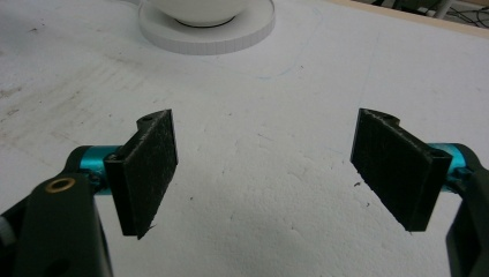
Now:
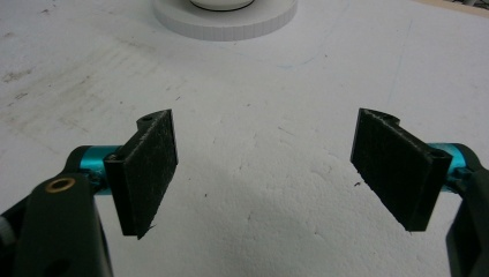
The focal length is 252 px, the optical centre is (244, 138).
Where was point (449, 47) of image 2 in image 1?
[412, 56]
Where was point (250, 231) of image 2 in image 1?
[233, 229]
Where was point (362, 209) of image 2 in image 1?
[334, 205]
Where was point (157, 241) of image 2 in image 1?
[146, 242]
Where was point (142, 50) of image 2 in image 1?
[129, 65]
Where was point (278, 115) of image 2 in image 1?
[258, 123]
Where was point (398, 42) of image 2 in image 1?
[367, 52]
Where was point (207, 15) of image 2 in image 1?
[190, 31]
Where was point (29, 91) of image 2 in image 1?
[20, 107]
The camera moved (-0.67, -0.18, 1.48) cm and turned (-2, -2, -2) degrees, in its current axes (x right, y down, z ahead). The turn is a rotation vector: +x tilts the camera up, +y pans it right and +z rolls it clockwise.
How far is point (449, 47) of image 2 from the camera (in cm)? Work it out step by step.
Match in image 1: (412, 56)
Lens distortion: small
Without the rotation = (412, 56) rotated by (2, 2, 2) degrees = (430, 50)
Parallax in x = 430 - 449 = -19 px
Pixels from centre = 430 - 244 = 186 px
Depth = (focal length * move right - pixels from centre * move ahead) / parallax = (252 * (-0.67) - 186 * 1.48) / (-19) = (-168.84 - 275.28) / (-19) = -444.12 / (-19) = 23.4 cm
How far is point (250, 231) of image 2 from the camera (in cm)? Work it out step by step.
Match in image 1: (233, 229)
Lens distortion: small
Without the rotation = (233, 229) rotated by (2, 2, 2) degrees = (239, 219)
Parallax in y = 219 - 231 = -12 px
Pixels from centre = 219 - 138 = 81 px
Depth = (focal length * move down - pixels from centre * move ahead) / parallax = (252 * (-0.18) - 81 * 1.48) / (-12) = (-45.36 - 119.88) / (-12) = -165.24 / (-12) = 13.8 cm
